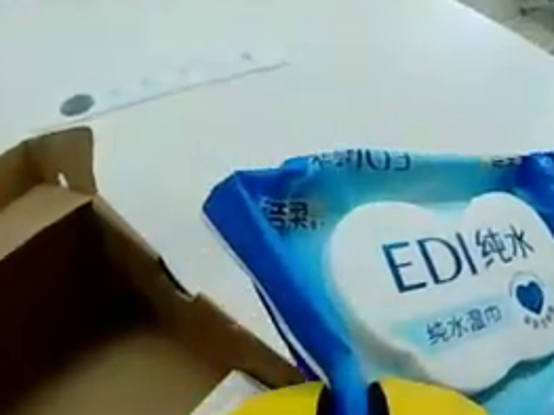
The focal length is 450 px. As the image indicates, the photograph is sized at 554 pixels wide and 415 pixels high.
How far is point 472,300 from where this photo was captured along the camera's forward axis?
0.14 metres

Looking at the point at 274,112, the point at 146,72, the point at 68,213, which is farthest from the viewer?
the point at 146,72

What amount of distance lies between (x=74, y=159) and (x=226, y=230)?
168mm

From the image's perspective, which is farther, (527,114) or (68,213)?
(527,114)

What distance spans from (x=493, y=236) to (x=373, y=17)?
0.57 metres

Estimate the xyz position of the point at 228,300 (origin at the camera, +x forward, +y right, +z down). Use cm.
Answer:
(29.4, -3.3, 6.2)

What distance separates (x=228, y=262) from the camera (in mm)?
315

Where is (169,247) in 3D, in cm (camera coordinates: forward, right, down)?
(32.3, -8.0, 3.0)

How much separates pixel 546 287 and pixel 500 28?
26.54 inches

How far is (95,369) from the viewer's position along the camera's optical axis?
0.25m

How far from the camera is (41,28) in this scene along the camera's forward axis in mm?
602

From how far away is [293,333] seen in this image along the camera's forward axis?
114mm

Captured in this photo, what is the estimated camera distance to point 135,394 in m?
0.24

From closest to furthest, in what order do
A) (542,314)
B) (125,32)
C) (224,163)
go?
(542,314), (224,163), (125,32)

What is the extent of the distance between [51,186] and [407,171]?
0.27 meters

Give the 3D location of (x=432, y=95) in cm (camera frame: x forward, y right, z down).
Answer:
(47.9, 17.7, -12.9)

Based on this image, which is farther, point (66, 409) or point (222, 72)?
point (222, 72)

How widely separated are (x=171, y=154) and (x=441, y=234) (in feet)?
0.97

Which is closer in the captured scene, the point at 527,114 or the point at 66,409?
the point at 66,409

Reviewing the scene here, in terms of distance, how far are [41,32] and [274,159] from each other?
1.566 feet

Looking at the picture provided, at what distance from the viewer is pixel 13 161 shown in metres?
0.33

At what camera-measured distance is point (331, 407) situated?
0.341 feet

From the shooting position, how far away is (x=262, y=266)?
0.395 feet
